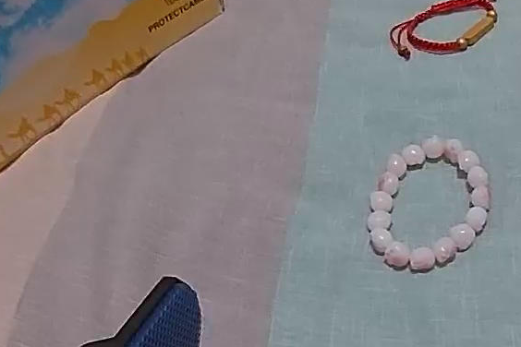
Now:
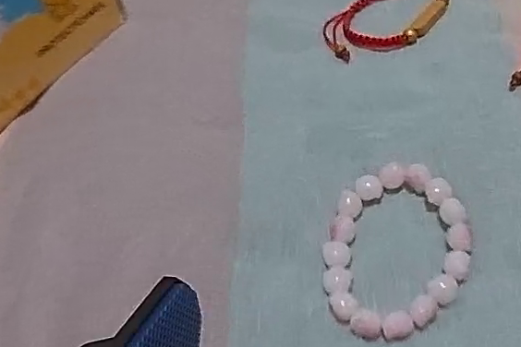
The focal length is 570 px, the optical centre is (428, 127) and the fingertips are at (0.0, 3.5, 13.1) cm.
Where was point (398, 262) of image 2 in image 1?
[430, 213]
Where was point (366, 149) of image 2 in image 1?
[414, 126]
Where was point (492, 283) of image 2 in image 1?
[504, 238]
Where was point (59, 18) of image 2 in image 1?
[170, 2]
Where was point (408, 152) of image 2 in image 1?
[448, 131]
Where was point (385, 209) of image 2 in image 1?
[425, 173]
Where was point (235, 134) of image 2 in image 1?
[307, 108]
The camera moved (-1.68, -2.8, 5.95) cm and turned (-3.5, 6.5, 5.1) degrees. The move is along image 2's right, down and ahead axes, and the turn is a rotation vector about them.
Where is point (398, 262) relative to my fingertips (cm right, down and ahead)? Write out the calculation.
Match in image 1: (430, 213)
Lens distortion: small
Without the rotation = (430, 213) rotated by (3.5, -6.5, -5.1) degrees = (371, 180)
Disparity in y = 180 - 262 = -82 px
Pixels from centre = 180 - 127 = 53 px
Depth = (focal length × move down - pixels from centre × move ahead) / disparity = (570 × (-2.8) - 53 × 5.95) / (-82) = (-1596 - 315.35) / (-82) = -1911.35 / (-82) = 23.3 cm
Right of the camera = (x - centre x) × depth / focal length = (398 - 428) × 23.3 / 570 = -1.2 cm
Down from the camera = (y - centre y) × depth / focal length = (262 - 127) × 23.3 / 570 = 5.5 cm
Offset = (right, down, depth) - fingertips = (-1.2, 5.5, 23.3) - (0.0, 3.5, 13.1) = (-1.2, 2.0, 10.2) cm
Would the fingertips close on that exact spot? no
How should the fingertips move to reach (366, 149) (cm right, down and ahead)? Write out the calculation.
Match in image 1: (414, 126)
Lens distortion: small
Without the rotation = (414, 126) rotated by (3.5, -6.5, -5.1) degrees = (347, 95)
Disparity in y = 95 - 149 = -54 px
Pixels from centre = 95 - 127 = -32 px
Depth = (focal length × move down - pixels from centre × move ahead) / disparity = (570 × (-2.8) - (-32) × 5.95) / (-54) = (-1596 - (-190.4)) / (-54) = -1405.6 / (-54) = 26.0 cm
Right of the camera = (x - centre x) × depth / focal length = (366 - 428) × 26.0 / 570 = -2.8 cm
Down from the camera = (y - centre y) × depth / focal length = (149 - 127) × 26.0 / 570 = 1.0 cm
Offset = (right, down, depth) - fingertips = (-2.8, 1.0, 26.0) - (0.0, 3.5, 13.1) = (-2.8, -2.5, 12.9) cm
Would the fingertips close on that exact spot? no
